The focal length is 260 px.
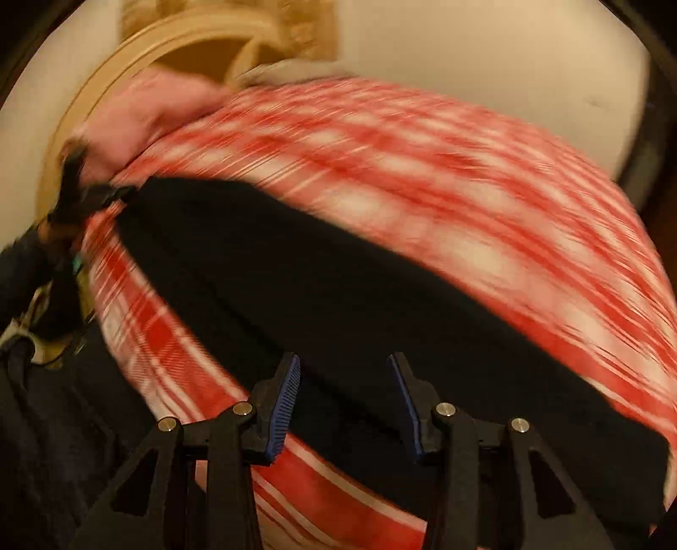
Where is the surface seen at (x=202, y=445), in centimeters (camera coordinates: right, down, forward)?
(-4.3, 4.8, 6.2)

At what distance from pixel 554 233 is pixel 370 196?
0.970ft

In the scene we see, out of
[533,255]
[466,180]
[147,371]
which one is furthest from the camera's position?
[466,180]

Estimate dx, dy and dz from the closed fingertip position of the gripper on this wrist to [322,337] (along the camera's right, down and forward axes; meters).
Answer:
(-0.015, -0.001, 0.062)

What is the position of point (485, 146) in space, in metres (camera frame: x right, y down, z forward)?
(0.350, -0.350, 0.489)

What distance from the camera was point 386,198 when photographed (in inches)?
12.80

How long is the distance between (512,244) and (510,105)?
2.07 m

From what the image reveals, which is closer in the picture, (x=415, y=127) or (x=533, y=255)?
(x=533, y=255)

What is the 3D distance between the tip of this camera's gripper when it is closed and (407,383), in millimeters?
43

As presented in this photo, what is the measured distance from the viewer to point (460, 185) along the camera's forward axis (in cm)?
35.7

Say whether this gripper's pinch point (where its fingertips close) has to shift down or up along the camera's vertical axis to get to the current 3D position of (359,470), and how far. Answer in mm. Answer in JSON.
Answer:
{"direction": "down", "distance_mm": 79}

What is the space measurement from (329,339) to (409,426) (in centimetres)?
11.8

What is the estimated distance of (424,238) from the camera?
10.71 inches

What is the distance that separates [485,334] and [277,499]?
20.3 centimetres

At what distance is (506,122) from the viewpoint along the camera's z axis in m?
0.80

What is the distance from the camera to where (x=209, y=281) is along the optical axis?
22.9cm

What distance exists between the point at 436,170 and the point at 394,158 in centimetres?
7.7

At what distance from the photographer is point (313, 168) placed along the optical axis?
36.6 centimetres

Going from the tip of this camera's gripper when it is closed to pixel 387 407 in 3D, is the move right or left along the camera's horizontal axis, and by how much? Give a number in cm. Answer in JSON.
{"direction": "right", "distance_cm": 3.0}

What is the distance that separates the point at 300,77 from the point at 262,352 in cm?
134.3

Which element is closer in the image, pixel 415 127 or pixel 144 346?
pixel 144 346

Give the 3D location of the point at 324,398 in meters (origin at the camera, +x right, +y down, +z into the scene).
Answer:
(-0.011, 0.074, 0.167)

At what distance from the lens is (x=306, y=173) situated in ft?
1.17

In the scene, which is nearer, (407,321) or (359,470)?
(359,470)

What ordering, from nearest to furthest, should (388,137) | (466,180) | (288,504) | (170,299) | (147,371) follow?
(288,504) → (147,371) → (170,299) → (466,180) → (388,137)

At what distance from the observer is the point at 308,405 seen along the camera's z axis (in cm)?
16.5

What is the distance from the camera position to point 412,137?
48.4 centimetres
